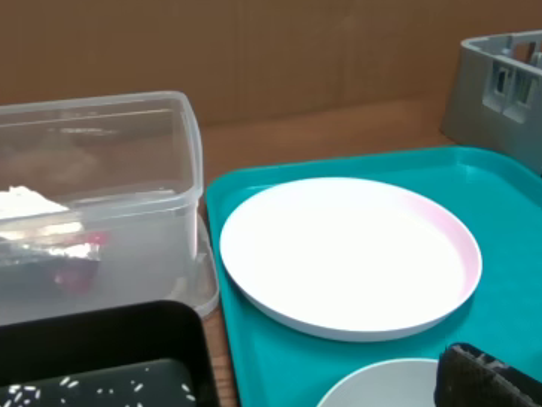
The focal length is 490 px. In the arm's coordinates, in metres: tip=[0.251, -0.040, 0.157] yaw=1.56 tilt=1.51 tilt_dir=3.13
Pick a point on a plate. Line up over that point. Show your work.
Plate: pixel (350, 257)
Going straight down, the gripper lands: below the picture
Offset right in the picture ~ 0.101 m
Offset up in the picture ~ 0.232 m
Picture right, in the arm's axes = (cos(yaw), sin(yaw)) = (cos(1.56), sin(1.56)) = (0.011, 1.000)
Picture up, in the arm's axes = (-sin(yaw), cos(yaw)) = (-1.000, 0.011)
Move = offset right * picture right + offset up * picture up = 0.101 * (0.011, 1.000) + 0.232 * (-1.000, 0.011) = (-0.231, 0.104) m
Target = tip + move = (0.251, -0.040) + (-0.231, 0.104) = (0.020, 0.064) m
Length of the move = sqrt((-0.231)**2 + 0.104**2) = 0.253 m
Lined up before the move (within 0.02 m)? 0.253 >= 0.02, so no
